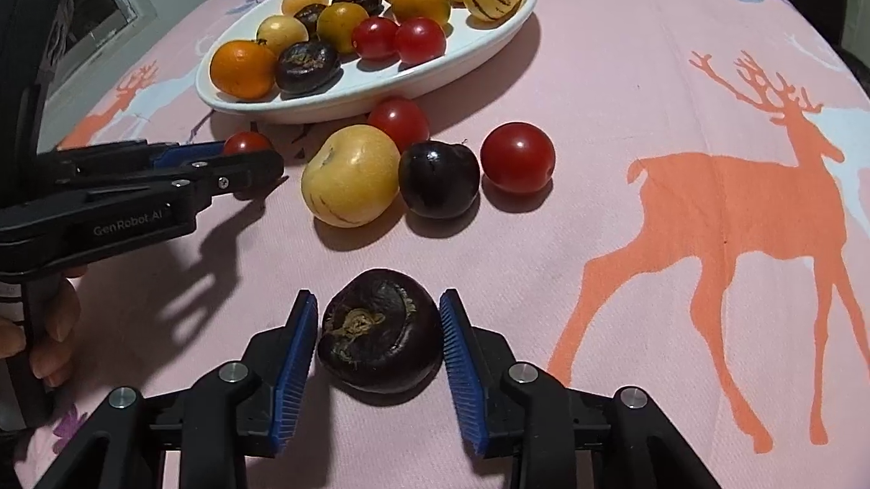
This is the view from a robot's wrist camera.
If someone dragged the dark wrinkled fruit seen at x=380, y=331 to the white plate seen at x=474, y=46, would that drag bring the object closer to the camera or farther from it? farther
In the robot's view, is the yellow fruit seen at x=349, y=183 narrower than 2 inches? Yes.
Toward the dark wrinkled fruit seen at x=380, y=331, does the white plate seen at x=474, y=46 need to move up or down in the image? down
